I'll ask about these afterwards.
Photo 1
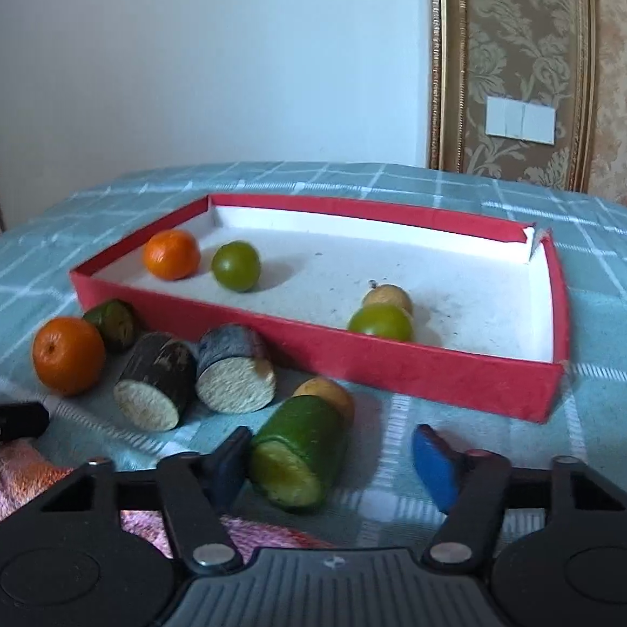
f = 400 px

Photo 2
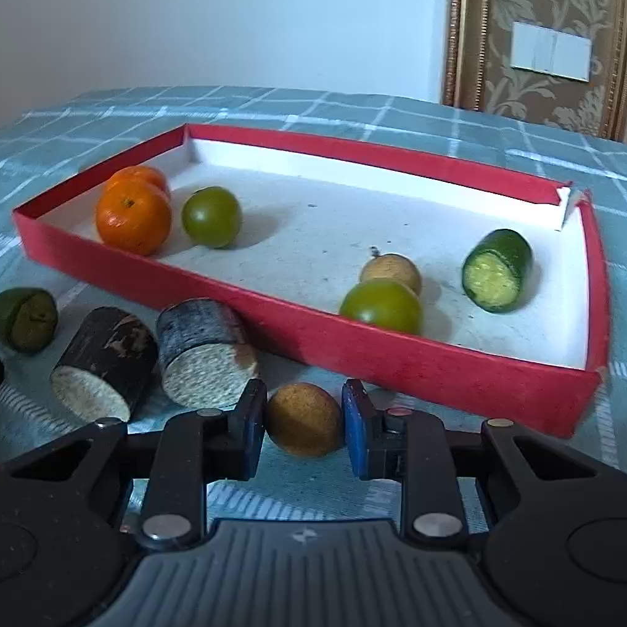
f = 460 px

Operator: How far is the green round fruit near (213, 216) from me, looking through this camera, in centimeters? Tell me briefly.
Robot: Depth: 24 centimeters.
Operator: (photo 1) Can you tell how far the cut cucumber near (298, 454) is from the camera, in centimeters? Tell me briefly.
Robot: 13 centimeters from the camera.
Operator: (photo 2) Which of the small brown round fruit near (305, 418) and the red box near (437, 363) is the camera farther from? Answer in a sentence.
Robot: The red box is the farther one.
